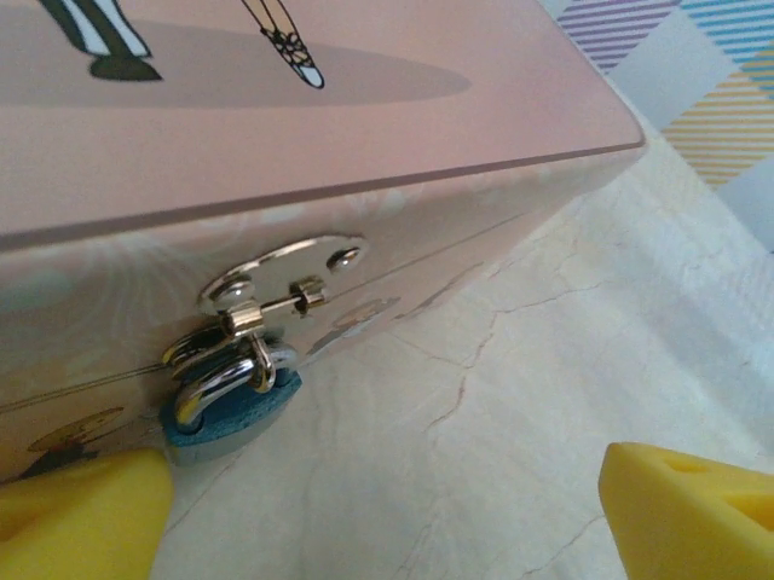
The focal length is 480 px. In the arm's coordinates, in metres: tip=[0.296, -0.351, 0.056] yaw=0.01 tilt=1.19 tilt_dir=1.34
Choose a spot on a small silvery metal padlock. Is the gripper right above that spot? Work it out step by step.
Small silvery metal padlock: pixel (227, 377)
Going straight down, the gripper lands at: (310, 511)
Offset right in the picture: about -0.035 m
Offset up in the picture: about 0.006 m
Picture right, in the arm's axes = (cos(yaw), sin(yaw)) = (cos(0.01), sin(0.01)) = (1.000, 0.010)
Picture up, in the arm's axes = (-sin(yaw), cos(yaw)) = (-0.010, 1.000)
Move = offset right * picture right + offset up * picture up = -0.035 * (1.000, 0.010) + 0.006 * (-0.010, 1.000) = (-0.035, 0.006) m
Target = tip + move = (0.296, -0.351) + (-0.035, 0.006) = (0.261, -0.345) m
Distance to move = sqrt((-0.035)^2 + 0.006^2) = 0.036 m
Lined up (within 0.02 m)? 0.036 >= 0.02, so no
